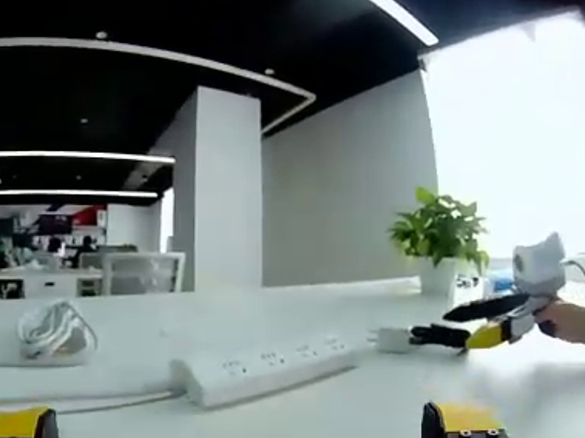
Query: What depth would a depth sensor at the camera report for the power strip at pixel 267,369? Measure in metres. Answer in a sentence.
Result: Looking through the camera, the power strip at pixel 267,369 is about 0.28 m away.
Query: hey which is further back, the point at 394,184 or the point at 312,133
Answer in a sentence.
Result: Checking the point at 394,184 against the point at 312,133, the farther from the camera turns out to be the point at 312,133.
